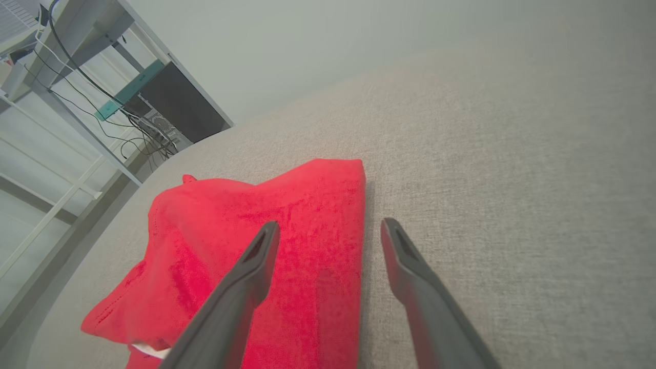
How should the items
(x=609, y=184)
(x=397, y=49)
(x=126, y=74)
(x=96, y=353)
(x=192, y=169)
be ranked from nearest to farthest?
(x=609, y=184) → (x=96, y=353) → (x=192, y=169) → (x=397, y=49) → (x=126, y=74)

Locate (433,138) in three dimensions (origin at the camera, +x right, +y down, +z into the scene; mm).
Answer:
(79, -51, 189)

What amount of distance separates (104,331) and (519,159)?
0.961 feet

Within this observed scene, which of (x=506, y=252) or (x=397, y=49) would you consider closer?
(x=506, y=252)

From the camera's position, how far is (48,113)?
1805mm

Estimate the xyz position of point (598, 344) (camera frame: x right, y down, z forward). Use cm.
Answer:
(10.3, 5.2, 9.0)

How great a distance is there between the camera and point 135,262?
1.009 feet

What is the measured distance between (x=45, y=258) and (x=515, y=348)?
8.607 ft

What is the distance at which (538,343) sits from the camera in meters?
0.099

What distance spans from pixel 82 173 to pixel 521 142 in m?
2.776

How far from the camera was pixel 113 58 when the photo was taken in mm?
2126

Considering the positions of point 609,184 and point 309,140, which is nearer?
point 609,184

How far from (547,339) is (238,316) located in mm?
119

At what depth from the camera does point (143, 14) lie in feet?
2.065

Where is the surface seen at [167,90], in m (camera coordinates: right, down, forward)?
(-0.923, -0.663, 1.426)

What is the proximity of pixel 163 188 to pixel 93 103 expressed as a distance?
209.3 cm

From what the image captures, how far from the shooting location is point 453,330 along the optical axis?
0.199 ft

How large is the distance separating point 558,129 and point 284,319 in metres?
0.192

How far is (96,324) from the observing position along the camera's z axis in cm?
17.5

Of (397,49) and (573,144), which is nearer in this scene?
(573,144)

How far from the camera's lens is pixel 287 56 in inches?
25.38

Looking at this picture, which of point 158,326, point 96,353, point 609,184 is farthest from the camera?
point 96,353

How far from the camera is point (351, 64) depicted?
24.67 inches
